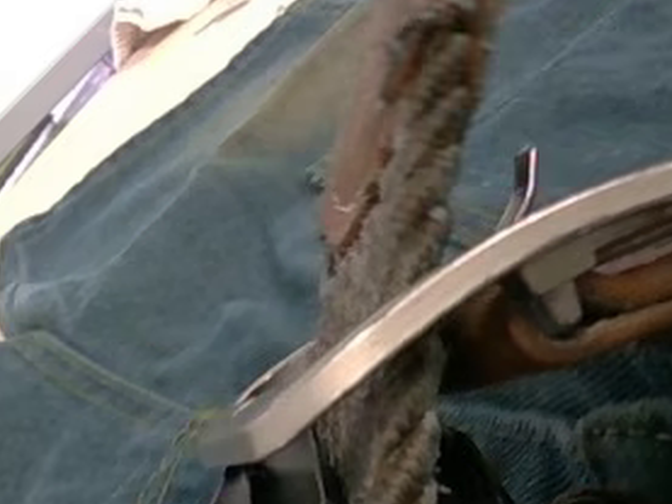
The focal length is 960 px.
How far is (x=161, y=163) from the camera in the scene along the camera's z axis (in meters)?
0.436

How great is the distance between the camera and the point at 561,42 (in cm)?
27.2

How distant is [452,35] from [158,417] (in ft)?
0.585

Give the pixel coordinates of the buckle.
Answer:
(510,272)

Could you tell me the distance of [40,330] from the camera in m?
0.309

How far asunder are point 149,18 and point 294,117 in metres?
0.391

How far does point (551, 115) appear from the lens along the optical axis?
0.245 meters

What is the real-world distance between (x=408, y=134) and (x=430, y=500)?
0.026 meters

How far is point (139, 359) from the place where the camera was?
263mm

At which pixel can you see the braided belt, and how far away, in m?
[401, 405], 0.067 m

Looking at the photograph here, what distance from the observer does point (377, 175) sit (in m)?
0.073

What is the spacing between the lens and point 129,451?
0.743 ft

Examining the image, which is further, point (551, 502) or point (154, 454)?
point (154, 454)

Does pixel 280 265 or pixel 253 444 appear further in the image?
pixel 280 265

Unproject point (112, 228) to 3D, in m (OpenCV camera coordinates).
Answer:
(-0.090, -0.009, 0.384)

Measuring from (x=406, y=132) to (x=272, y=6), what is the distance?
0.509 meters

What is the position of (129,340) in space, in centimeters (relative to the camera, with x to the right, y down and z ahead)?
(-6.0, 2.5, 27.1)

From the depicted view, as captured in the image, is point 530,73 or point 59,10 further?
point 59,10

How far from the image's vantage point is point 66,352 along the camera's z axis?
285mm
